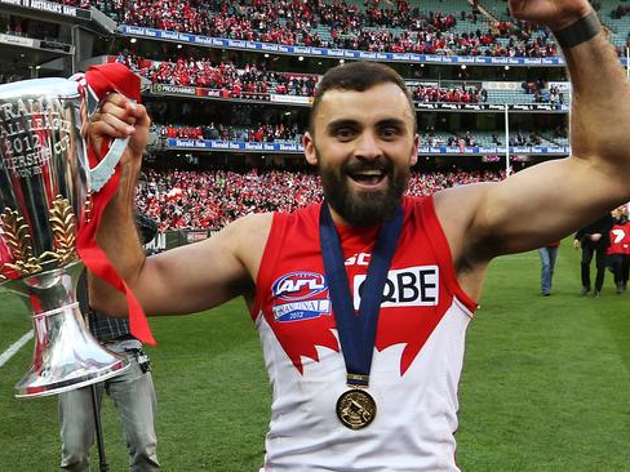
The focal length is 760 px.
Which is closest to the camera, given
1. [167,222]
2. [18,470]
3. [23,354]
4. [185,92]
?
[18,470]

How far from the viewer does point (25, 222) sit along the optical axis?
1783 millimetres

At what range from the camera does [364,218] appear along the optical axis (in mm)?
2189

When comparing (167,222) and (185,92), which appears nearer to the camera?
(167,222)

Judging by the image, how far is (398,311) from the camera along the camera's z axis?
2.15 m

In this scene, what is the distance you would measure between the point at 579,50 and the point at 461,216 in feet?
2.02

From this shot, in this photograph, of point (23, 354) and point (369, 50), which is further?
point (369, 50)

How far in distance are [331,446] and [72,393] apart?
258 centimetres

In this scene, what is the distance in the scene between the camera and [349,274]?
2216 millimetres

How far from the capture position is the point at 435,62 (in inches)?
2276

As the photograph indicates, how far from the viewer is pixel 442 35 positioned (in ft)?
200

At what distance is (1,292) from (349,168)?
670 inches

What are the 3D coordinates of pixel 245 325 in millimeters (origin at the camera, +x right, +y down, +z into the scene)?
(-1117, 1451, 12306)

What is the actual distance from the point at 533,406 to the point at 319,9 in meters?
56.0

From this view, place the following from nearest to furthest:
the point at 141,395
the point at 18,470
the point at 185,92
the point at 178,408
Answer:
the point at 141,395, the point at 18,470, the point at 178,408, the point at 185,92

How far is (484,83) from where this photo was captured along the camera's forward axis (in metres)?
60.1

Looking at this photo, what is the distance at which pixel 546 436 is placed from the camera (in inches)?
238

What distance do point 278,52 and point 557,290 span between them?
134ft

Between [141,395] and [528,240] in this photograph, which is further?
[141,395]

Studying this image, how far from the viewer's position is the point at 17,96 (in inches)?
67.9

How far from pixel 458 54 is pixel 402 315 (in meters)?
58.9

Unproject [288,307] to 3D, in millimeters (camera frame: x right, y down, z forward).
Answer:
(-77, 209, 2221)

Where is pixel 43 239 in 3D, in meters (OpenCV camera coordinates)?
(-0.65, 0.01, 1.80)
